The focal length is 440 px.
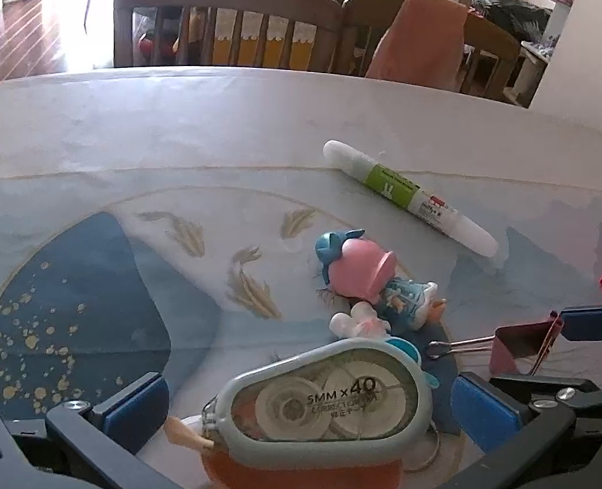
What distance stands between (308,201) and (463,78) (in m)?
0.849

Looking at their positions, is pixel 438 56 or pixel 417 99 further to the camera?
pixel 438 56

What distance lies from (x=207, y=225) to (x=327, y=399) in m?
0.140

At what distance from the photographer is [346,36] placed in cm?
81.0

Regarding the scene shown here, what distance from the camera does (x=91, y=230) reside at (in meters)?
0.239

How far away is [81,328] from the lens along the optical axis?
0.630ft

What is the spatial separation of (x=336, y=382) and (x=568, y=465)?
91 mm

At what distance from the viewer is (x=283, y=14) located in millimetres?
757

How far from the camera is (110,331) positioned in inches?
7.62

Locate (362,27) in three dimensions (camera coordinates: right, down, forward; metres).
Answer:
(0.130, -0.472, 0.875)

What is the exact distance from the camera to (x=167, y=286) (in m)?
0.219

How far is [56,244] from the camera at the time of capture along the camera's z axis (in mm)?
226

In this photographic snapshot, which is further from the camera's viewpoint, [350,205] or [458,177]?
[458,177]

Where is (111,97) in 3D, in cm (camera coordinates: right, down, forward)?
(-16.8, -13.3, 35.6)

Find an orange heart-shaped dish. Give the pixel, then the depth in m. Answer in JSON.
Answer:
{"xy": [304, 474], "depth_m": 0.136}

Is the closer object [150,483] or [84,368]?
[150,483]

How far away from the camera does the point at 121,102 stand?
0.349 meters

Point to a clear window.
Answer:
(325, 403)
